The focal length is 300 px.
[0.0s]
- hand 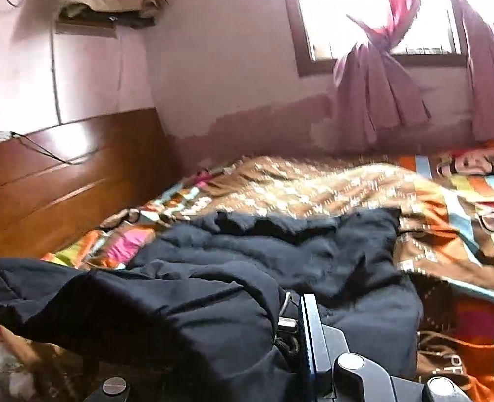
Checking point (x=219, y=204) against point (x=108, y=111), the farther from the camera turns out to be point (x=108, y=111).
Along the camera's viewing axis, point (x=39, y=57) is 104.7 centimeters out.
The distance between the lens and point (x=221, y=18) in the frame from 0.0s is 151.3 centimeters.
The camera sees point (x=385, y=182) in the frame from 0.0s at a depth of 78.3 centimeters.
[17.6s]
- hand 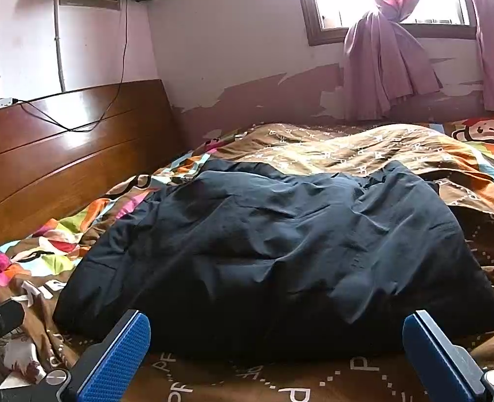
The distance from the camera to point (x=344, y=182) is 38.6 centimeters.
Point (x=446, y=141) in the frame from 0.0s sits 124.9 centimeters from the camera.
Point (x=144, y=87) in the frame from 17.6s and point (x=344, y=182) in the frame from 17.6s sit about 146.1 centimeters from each other.
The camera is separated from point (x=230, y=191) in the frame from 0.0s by 118.3 centimeters.
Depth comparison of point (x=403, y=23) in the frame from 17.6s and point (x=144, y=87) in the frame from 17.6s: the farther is point (x=144, y=87) in the frame from 17.6s.
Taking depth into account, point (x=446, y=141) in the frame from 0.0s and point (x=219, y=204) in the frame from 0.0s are 114.1 centimeters apart.
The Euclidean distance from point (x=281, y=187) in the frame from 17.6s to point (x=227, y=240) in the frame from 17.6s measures 10.6 centimeters.
